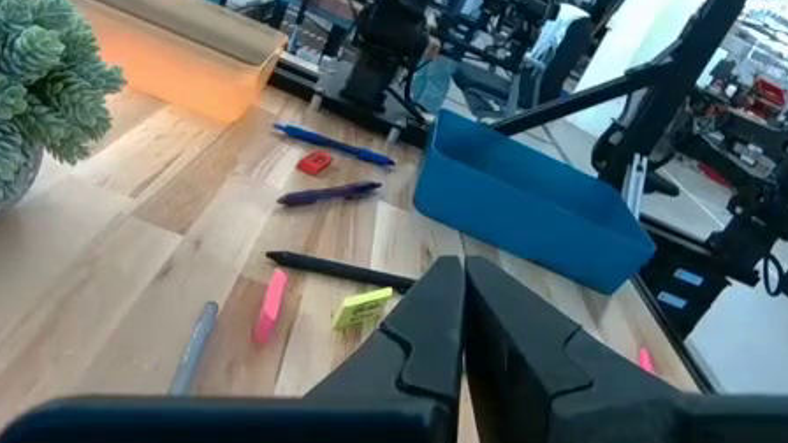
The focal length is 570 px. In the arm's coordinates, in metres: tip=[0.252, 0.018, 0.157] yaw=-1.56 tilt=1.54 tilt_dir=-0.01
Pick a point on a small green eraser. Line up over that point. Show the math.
Small green eraser: pixel (363, 306)
Going straight down, the gripper lands: below the image
Gap right in the image ≈ 0.020 m
Gap up in the image ≈ 0.231 m
Image right, in the arm's axes = (cos(yaw), sin(yaw)) = (cos(-1.56), sin(-1.56)) = (0.011, -1.000)
Image up, in the arm's axes = (-sin(yaw), cos(yaw)) = (1.000, 0.011)
Move = gap right × image right + gap up × image up = 0.020 × (0.011, -1.000) + 0.231 × (1.000, 0.011) = (0.231, -0.017) m
New position = tip + move = (0.252, 0.018) + (0.231, -0.017) = (0.483, 0.001) m
Length of the move = √(0.231² + (-0.017)²) = 0.232 m
Lined up before the move (within 0.02 m)? 0.232 ≥ 0.02, so no
